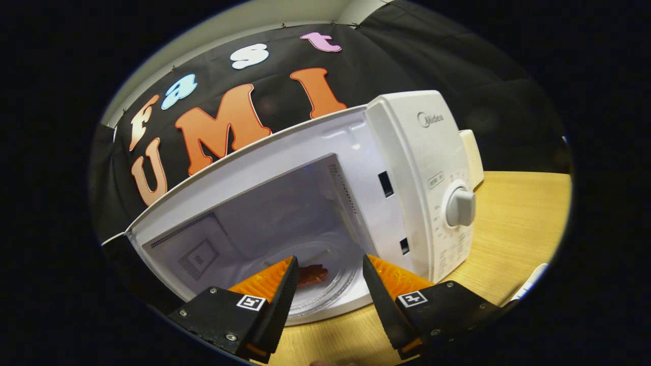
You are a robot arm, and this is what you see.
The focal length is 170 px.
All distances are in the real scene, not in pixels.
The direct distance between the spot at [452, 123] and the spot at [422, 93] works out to 1.7 in.
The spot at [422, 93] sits 3.7 in from the camera.
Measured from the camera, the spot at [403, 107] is 3.7 in away.
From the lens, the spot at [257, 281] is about 3.7 in away.
